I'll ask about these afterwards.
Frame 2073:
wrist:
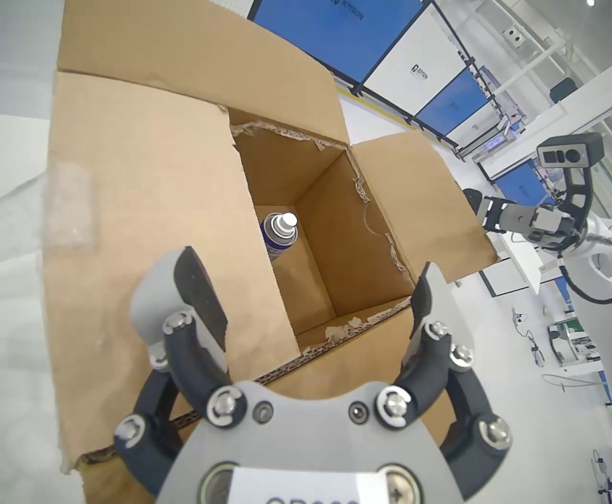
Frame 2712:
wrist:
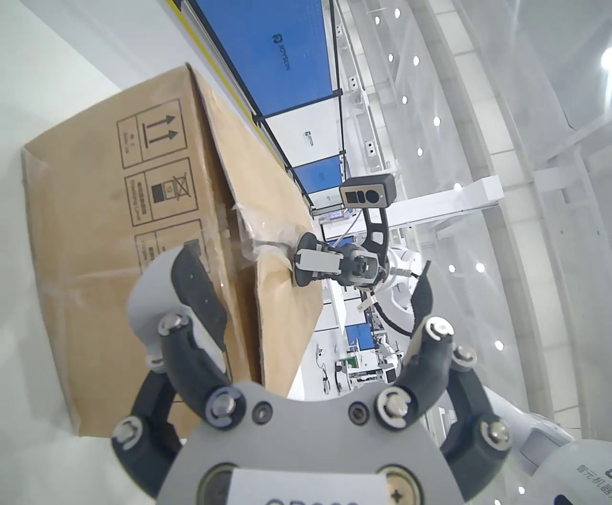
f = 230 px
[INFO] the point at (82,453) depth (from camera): 15.8 cm
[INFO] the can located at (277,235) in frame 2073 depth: 26.3 cm
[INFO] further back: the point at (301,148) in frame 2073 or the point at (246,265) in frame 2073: The point at (301,148) in frame 2073
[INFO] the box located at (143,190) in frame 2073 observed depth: 13.7 cm
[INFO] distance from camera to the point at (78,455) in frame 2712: 15.5 cm
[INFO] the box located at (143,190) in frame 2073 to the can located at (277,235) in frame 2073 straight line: 14.3 cm
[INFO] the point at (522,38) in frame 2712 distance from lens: 358.3 cm
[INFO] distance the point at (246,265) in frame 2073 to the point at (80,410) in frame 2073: 10.6 cm
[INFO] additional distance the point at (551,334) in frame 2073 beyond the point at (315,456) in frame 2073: 315.7 cm
